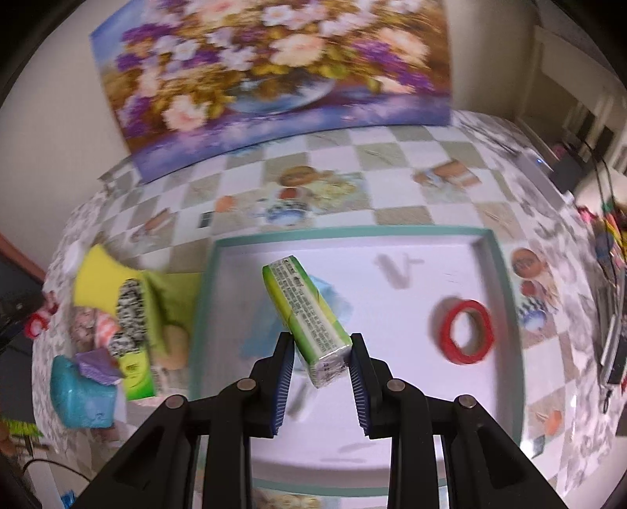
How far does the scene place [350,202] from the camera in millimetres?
266

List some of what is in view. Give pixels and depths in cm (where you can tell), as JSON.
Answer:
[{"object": "small green pack", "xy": [135, 372], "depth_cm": 19.0}, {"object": "teal container", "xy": [80, 396]}, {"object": "red tape roll", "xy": [466, 331], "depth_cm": 18.8}, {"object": "purple pouch", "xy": [98, 366]}, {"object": "leopard scrunchie", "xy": [129, 309], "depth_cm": 17.3}, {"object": "green tissue pack", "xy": [308, 317], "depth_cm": 11.1}]

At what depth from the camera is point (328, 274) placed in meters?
0.23

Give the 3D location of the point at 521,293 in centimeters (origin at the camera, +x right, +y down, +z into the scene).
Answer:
(22.3, 1.9, 19.2)

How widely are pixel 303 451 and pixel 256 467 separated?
5.1 centimetres

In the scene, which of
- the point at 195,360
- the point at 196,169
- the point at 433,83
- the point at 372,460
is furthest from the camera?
the point at 196,169

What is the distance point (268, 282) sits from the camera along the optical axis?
0.418ft

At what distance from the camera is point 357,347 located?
0.330 feet

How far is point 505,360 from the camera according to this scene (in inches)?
6.47

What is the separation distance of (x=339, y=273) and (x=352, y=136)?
23.0 cm

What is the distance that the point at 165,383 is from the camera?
0.690ft

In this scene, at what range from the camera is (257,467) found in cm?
16.5

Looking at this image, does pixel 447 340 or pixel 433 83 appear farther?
pixel 433 83

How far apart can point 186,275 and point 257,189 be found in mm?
144

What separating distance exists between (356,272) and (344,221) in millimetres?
63

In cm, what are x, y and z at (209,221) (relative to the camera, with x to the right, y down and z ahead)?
(-14.2, -7.1, 28.9)

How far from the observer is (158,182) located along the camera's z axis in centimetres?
36.2

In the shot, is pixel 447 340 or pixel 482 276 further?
pixel 482 276
